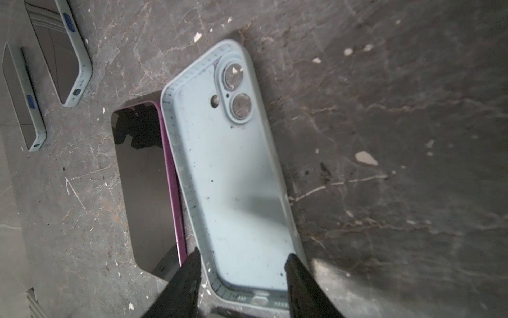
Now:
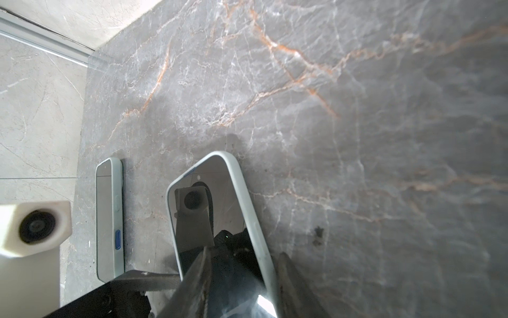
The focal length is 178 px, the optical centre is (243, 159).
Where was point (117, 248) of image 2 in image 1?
[32, 107]
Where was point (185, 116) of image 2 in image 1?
out of view
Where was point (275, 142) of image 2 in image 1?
out of view
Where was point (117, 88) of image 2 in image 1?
out of view
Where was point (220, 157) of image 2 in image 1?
out of view
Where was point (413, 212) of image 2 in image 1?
out of view
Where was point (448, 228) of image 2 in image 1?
out of view
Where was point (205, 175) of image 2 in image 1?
out of view
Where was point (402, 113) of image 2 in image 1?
out of view
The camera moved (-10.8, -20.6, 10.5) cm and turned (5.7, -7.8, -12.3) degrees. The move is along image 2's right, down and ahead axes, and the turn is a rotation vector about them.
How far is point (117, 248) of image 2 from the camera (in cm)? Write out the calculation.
Match in image 1: (32, 107)
Lens distortion: small, but non-square pixels can throw off triangulation
Depth ≈ 21.5 cm
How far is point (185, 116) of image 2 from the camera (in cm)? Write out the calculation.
Match in image 1: out of view, so can't triangulate
Depth ≈ 15.9 cm
